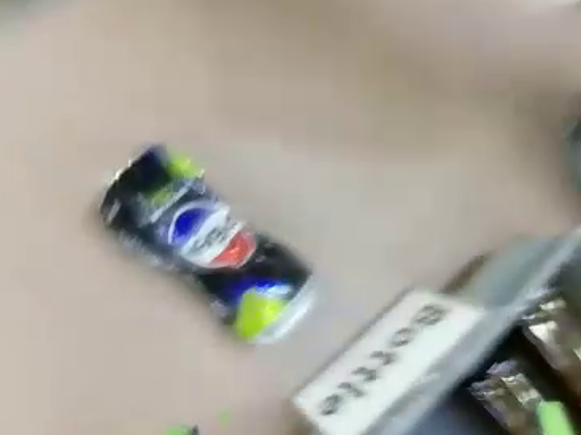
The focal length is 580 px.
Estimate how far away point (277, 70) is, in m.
0.39
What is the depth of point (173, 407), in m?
0.35
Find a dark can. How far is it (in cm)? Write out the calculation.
Location: (208, 240)
Opposite edges: (120, 171), (300, 320)
Apparent size = √((300 − 120)² + (320 − 171)²) = 234 px
Actual size ≈ 13.1 cm
Depth = focal length × actual size ÷ apparent size = 580 × 13.1 ÷ 234 = 32.5 cm
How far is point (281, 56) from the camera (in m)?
0.39
